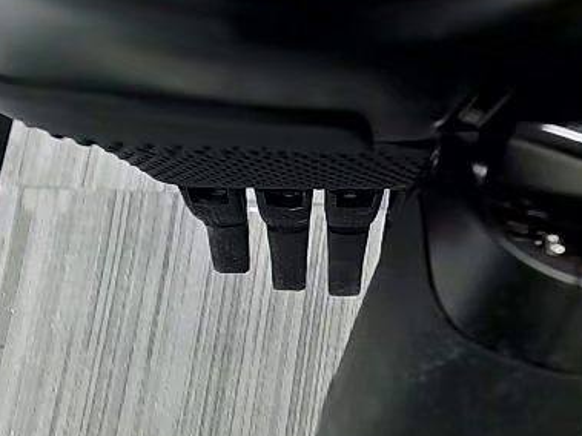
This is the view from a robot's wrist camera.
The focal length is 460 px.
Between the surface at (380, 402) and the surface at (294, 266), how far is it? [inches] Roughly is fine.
3
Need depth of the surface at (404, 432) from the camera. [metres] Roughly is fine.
0.07
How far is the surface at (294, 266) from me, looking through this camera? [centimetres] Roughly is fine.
16
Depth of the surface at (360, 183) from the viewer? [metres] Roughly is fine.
0.09
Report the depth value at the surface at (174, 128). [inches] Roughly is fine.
3
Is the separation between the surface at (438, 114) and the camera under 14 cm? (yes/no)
Yes
